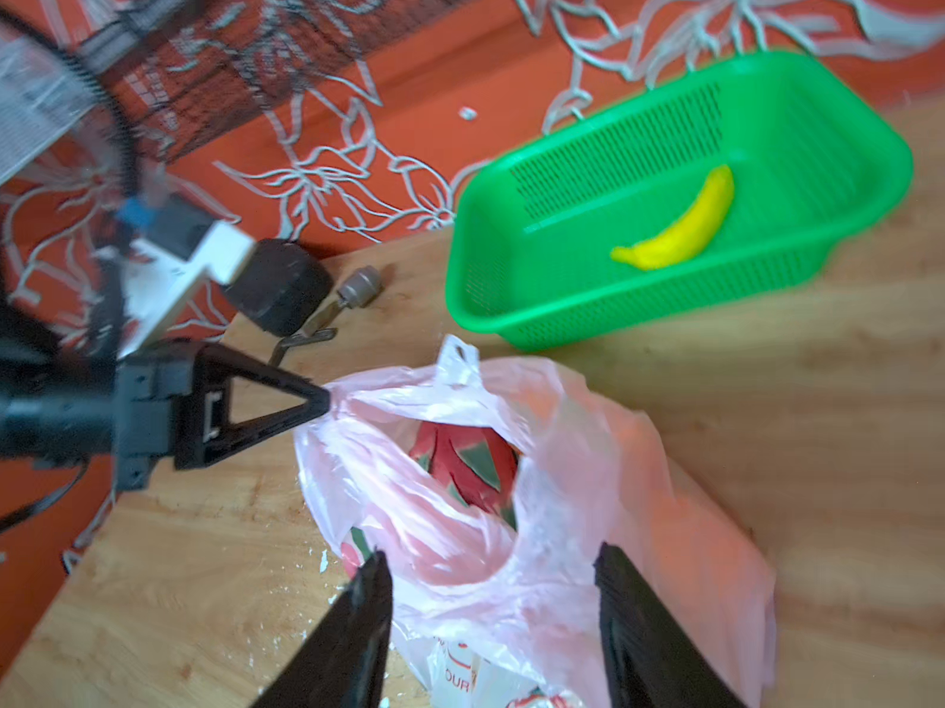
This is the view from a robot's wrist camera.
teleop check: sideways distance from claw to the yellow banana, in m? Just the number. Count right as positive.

+0.198

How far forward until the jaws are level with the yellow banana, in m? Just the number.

0.336

